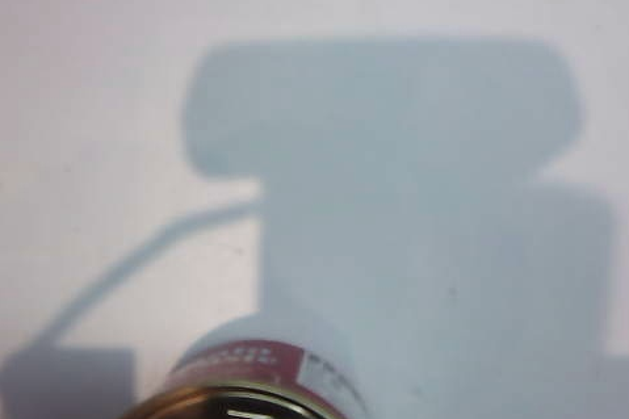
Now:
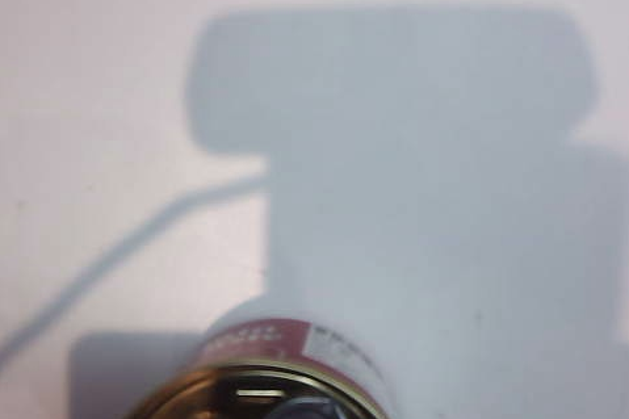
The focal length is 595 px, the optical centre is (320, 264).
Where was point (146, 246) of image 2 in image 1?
[143, 266]
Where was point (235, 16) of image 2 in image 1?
[231, 49]
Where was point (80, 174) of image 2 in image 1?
[80, 197]
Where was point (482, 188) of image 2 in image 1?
[466, 211]
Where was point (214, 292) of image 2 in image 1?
[209, 311]
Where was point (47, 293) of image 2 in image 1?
[45, 313]
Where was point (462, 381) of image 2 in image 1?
[450, 398]
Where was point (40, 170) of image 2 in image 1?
[41, 193]
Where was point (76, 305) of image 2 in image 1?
[73, 324]
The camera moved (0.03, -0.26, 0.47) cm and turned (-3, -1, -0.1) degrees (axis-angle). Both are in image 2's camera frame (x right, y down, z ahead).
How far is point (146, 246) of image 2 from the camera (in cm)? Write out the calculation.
Match in image 1: (143, 266)
Lens distortion: small
Corrected for the turn = (143, 266) rotated by (3, 1, 0.1) degrees = (154, 235)
Shift in y = 235 - 246 = -11 px
Pixels from centre = 235 - 264 = -29 px
Depth = (focal length · move down - pixels from centre · move ahead) / shift = (595 · (-0.26) - (-29) · 0.47) / (-11) = (-154.7 - (-13.63)) / (-11) = -141.07 / (-11) = 12.8 cm
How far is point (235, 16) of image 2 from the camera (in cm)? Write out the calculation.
Match in image 1: (231, 49)
Lens distortion: small
Corrected for the turn = (231, 49) rotated by (3, 1, 0.1) degrees = (240, 14)
Shift in x = 240 - 235 = 5 px, too small to triangulate
Depth by eye ≈ 12.2 cm
